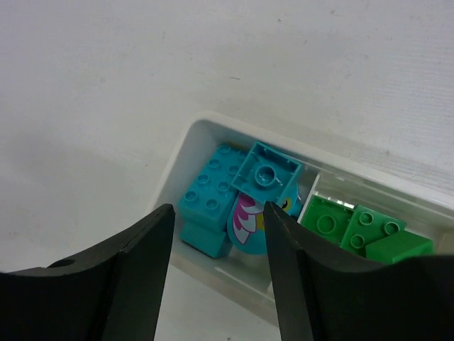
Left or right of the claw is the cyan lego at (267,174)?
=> right
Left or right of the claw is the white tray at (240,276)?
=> right
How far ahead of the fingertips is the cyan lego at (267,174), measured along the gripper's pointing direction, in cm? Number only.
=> 2.7
